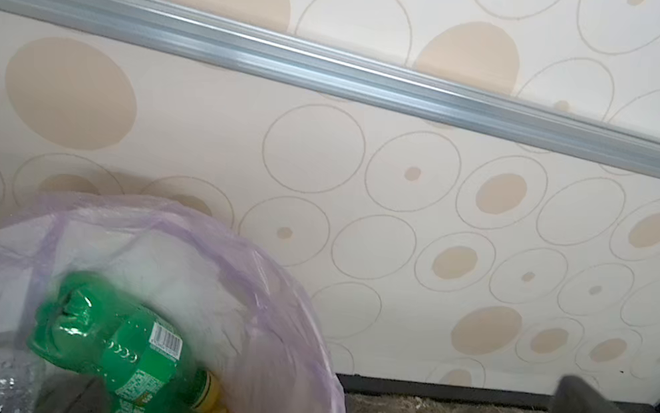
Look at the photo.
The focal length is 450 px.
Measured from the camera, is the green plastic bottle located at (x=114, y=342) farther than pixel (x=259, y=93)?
nope
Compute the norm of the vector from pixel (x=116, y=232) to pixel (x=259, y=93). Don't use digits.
sixteen centimetres
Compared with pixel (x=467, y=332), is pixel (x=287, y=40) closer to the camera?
yep
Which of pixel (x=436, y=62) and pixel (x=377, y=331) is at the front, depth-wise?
pixel (x=436, y=62)
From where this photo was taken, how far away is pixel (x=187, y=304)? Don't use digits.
forty centimetres
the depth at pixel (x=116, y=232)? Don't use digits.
thirty-five centimetres
